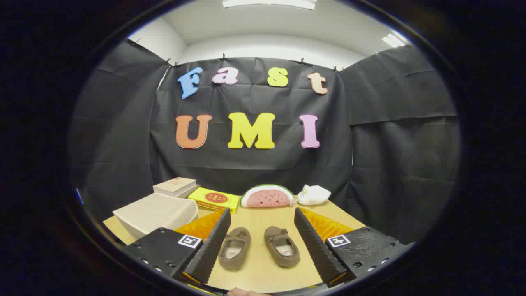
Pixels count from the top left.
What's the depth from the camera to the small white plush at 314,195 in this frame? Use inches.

26.2 in

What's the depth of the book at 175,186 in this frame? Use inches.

23.8 in

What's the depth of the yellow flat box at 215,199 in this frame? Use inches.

24.4 in

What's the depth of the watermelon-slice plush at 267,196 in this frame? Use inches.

26.0 in

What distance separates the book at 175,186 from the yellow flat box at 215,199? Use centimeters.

26.1 cm

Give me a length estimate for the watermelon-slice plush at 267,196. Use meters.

0.273 m

